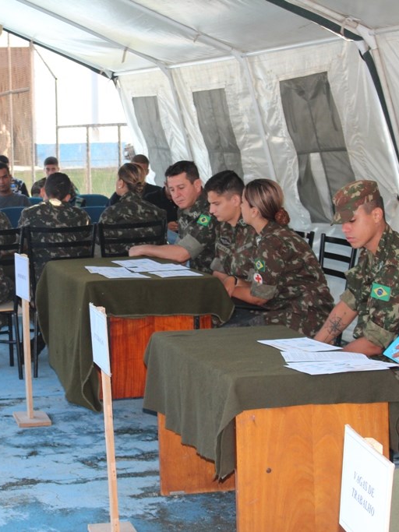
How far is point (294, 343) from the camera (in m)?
3.225
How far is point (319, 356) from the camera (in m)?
3.035
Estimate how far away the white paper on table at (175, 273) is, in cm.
479.7
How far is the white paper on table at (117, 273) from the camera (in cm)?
481.6
